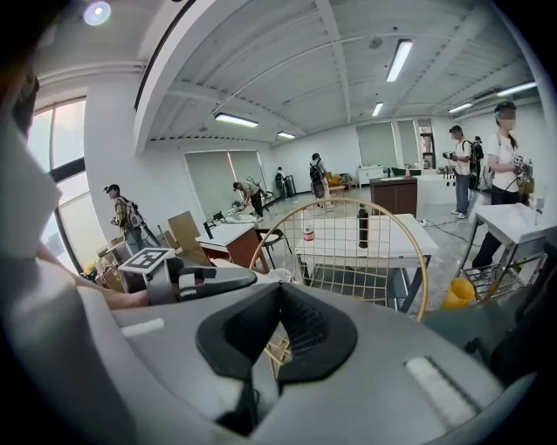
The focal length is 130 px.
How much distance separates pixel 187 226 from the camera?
2.83 metres

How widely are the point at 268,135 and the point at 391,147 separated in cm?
456.2

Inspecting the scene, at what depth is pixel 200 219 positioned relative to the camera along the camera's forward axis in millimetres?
3217

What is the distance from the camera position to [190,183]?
296.4 centimetres

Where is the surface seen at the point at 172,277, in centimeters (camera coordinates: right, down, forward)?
(-13.3, 7.0, 13.3)

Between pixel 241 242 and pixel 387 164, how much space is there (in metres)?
5.45

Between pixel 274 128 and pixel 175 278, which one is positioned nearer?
pixel 175 278

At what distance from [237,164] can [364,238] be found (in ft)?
15.55

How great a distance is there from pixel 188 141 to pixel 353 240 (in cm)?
412.0

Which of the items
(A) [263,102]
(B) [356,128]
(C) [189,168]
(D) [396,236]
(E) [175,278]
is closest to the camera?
(E) [175,278]

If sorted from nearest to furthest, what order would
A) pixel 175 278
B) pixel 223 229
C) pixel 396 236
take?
pixel 175 278, pixel 396 236, pixel 223 229

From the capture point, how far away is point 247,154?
474.3cm

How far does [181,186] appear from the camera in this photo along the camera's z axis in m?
2.75

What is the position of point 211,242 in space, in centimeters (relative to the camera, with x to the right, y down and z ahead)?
(-60.8, 18.1, 112.2)

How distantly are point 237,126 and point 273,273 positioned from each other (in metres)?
3.71

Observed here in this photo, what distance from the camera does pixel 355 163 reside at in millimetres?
4214

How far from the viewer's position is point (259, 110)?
2.42 meters

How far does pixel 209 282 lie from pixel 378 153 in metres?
5.71

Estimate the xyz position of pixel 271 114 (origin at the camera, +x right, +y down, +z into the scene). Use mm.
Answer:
(-175, -2697, 2728)

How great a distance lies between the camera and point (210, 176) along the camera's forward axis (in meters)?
3.49

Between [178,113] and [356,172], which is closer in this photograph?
[178,113]

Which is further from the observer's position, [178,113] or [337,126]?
[337,126]

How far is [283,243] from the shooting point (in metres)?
2.30
